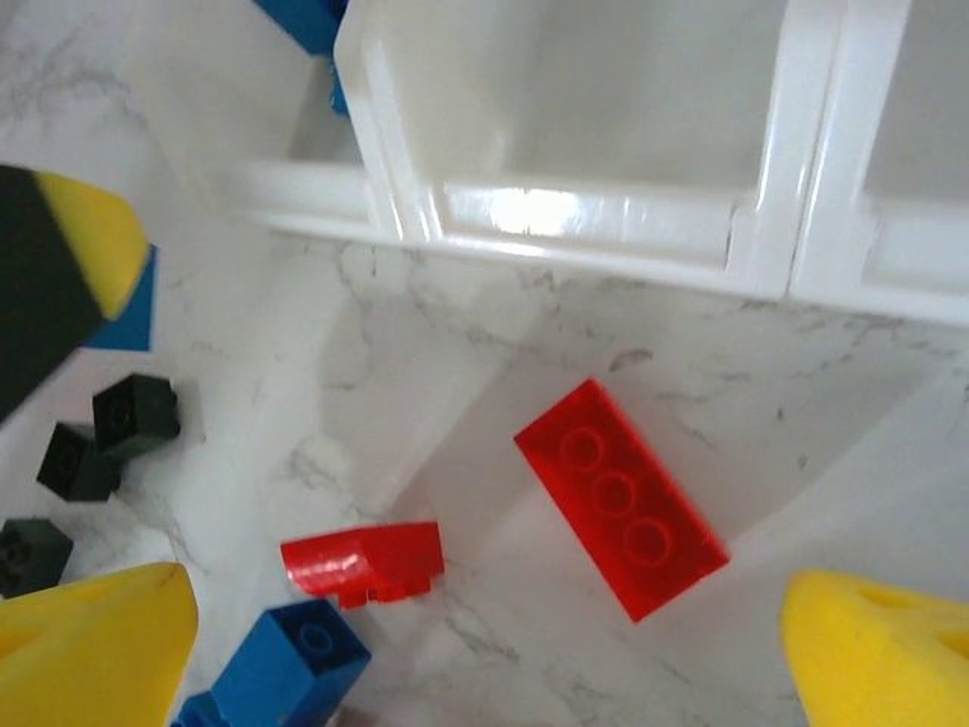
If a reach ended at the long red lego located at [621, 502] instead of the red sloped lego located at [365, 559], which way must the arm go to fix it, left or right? left
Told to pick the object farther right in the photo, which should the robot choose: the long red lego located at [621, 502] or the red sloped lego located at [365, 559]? the long red lego
